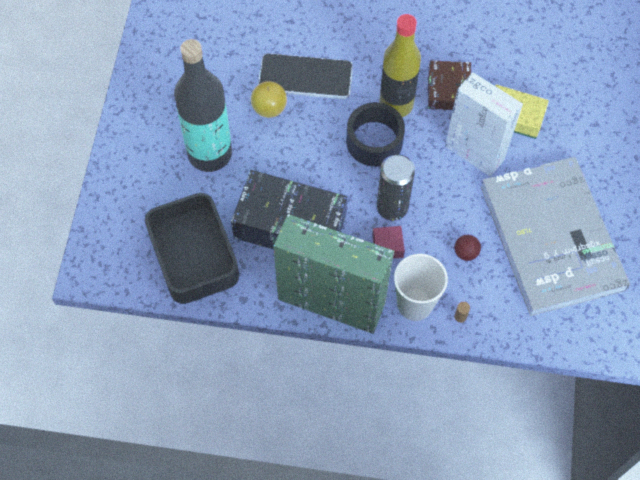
What distance separates the block at <390, 239> from the camera? A rough figure will do.
Answer:
I'd say 1.7 m.
How far is the tray at <192, 248> from me, looking through this camera? A rough figure will do.
Answer:
I'd say 1.7 m.
Next, the distance between the book at <554, 236> and the block at <390, 239>. A rough figure will do.
Answer:
Looks like 0.3 m.
Checking: how far is the spot at <489, 210> from my camera right now? A rough figure will do.
Answer:
Roughly 1.8 m from the viewpoint.
Estimate how far from the lens the book at <554, 236> is. A rough figure will do.
Answer:
1.7 m or so.
Distance of the tray at <192, 248> relative to the spot at <554, 447>? A rough figure will do.
Answer:
1.2 m
Between the spot at <418, 109> and the spot at <489, 210>, what's the distance? A rough figure will do.
Answer:
About 0.2 m.
Which of the spot at <554, 447> and the spot at <418, 109> is the camera farther from?
Answer:
The spot at <554, 447>, it's more distant.
